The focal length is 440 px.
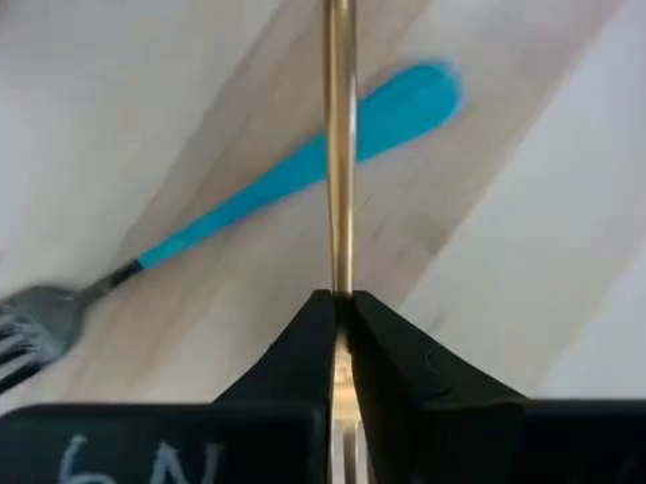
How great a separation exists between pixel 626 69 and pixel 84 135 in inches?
6.04

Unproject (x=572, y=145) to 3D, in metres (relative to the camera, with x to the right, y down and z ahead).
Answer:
(0.071, -0.027, 0.127)

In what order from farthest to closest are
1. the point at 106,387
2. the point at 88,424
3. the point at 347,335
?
the point at 106,387
the point at 347,335
the point at 88,424

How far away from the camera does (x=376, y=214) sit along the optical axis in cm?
12.4

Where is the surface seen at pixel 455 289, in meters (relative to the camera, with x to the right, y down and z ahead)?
(0.038, 0.014, 0.127)

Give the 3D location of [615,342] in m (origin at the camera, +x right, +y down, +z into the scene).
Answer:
(0.086, 0.030, 0.131)

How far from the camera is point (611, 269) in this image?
0.130 metres

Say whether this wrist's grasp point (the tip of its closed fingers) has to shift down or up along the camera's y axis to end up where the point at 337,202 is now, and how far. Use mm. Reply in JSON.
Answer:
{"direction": "up", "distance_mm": 29}

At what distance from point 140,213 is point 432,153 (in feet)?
0.272

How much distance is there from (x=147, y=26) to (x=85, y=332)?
8.6 centimetres

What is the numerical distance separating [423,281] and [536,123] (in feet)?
0.181

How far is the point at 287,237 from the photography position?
0.123 meters

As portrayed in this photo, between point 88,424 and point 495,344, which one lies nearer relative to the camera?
point 88,424

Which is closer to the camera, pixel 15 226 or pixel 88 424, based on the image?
pixel 88 424

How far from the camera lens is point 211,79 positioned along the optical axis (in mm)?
119

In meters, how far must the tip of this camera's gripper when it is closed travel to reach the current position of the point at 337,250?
0.017

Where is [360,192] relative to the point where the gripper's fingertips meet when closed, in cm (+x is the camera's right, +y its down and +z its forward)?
(0.3, -3.2, 1.4)

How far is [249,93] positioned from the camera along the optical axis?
0.120 m

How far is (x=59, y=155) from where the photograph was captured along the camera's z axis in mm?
117

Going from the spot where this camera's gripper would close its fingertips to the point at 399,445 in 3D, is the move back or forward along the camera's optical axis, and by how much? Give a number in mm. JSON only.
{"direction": "back", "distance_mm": 39}

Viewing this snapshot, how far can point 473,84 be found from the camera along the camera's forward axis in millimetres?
124

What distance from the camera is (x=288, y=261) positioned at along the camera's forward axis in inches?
4.85

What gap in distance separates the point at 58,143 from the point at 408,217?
0.099m

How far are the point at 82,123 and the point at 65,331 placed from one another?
57mm

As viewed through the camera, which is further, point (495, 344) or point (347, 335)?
point (495, 344)

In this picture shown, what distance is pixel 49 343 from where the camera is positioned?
11.8 centimetres

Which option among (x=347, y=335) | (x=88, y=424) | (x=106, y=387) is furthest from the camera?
(x=106, y=387)
